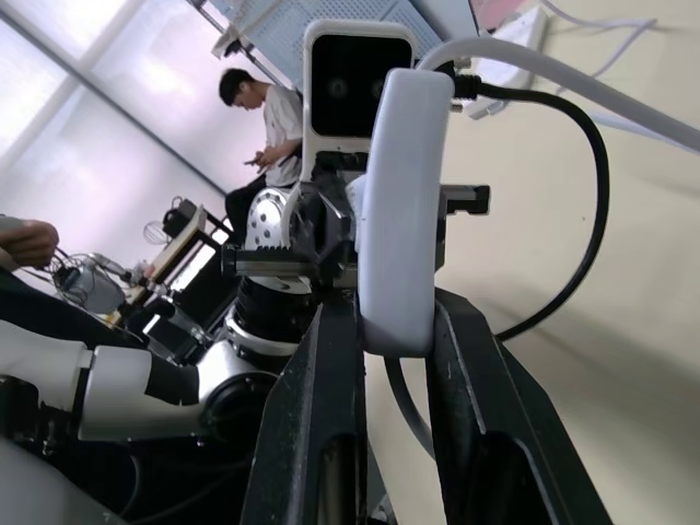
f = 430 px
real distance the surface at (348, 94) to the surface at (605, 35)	42.5 cm
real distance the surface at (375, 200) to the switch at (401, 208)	0.5 cm
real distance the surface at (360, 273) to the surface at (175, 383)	28.8 cm
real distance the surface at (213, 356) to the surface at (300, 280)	10.6 cm
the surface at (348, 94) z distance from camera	18.3 cm
